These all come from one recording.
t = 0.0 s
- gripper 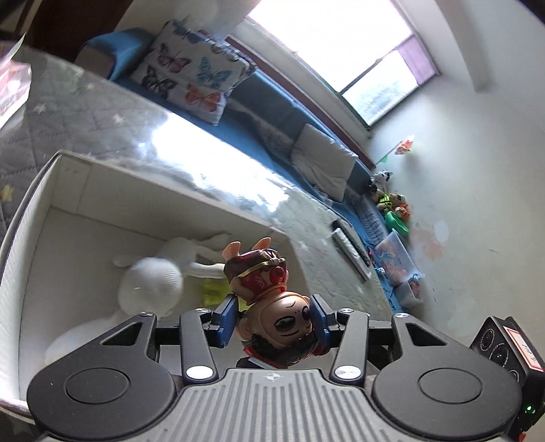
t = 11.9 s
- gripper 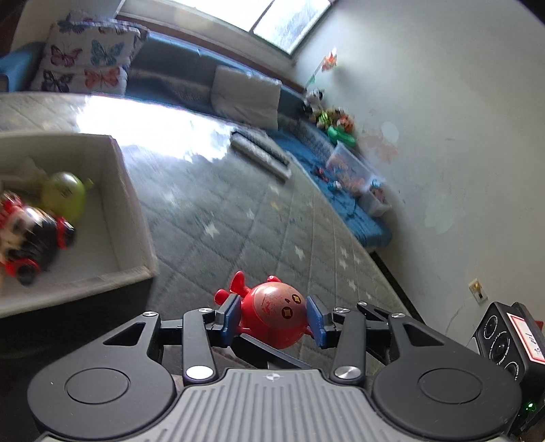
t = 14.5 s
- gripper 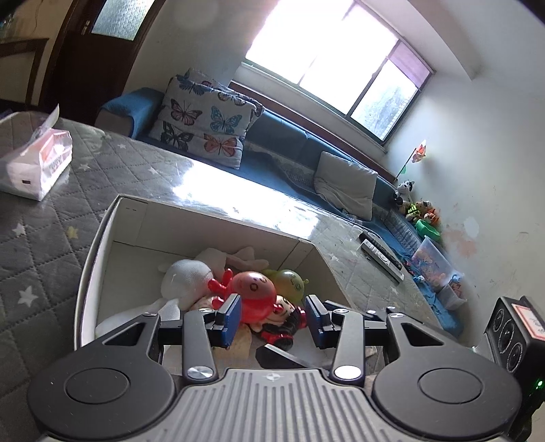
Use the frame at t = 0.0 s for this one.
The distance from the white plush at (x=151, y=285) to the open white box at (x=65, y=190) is 123mm.
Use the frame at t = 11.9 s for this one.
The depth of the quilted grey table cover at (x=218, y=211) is 354mm.
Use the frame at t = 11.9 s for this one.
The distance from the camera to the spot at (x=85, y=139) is 199mm.
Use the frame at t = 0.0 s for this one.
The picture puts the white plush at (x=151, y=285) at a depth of 173mm.
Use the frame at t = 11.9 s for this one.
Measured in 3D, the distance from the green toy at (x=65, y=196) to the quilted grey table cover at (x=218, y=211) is 217mm.
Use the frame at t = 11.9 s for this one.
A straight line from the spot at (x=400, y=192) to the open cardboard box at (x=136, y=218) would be 2029mm long.
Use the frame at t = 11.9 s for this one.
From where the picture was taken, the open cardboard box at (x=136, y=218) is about 170mm away.
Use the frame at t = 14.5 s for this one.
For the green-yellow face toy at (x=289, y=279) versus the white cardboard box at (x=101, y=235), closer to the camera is the white cardboard box.
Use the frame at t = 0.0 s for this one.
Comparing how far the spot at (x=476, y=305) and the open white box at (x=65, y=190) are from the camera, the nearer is the open white box at (x=65, y=190).
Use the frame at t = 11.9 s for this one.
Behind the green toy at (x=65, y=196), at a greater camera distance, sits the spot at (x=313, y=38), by 2102mm.
